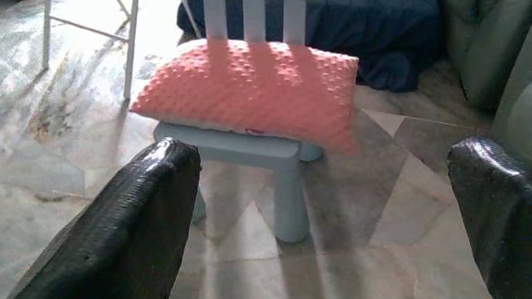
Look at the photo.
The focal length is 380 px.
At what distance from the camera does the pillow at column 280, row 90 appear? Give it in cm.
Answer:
It's roughly 68.3 cm from the lens.
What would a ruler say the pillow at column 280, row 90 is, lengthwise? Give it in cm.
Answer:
Probably 38.1 cm.
